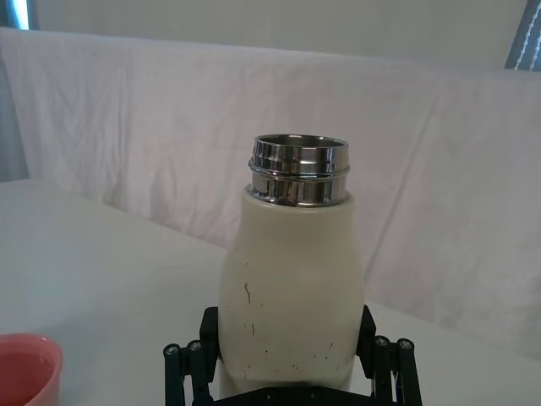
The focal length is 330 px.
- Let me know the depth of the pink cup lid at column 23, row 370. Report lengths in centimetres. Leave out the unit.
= 20.4
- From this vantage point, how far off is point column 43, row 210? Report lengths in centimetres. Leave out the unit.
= 58.2
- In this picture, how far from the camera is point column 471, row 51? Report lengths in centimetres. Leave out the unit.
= 57.0
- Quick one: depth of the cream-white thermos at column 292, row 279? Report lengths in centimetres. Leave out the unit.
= 13.4
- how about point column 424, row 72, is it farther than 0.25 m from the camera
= yes
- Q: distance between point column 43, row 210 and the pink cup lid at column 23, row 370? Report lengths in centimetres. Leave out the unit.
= 46.3
